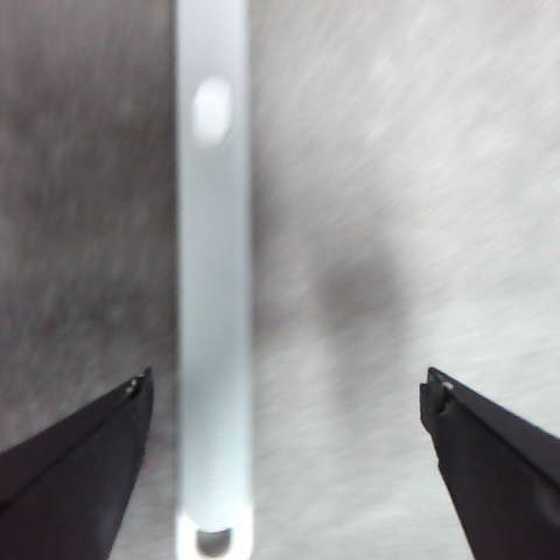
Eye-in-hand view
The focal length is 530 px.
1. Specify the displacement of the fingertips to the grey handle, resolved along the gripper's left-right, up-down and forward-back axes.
2.3 cm left, then 1.6 cm up, then 3.3 cm forward.
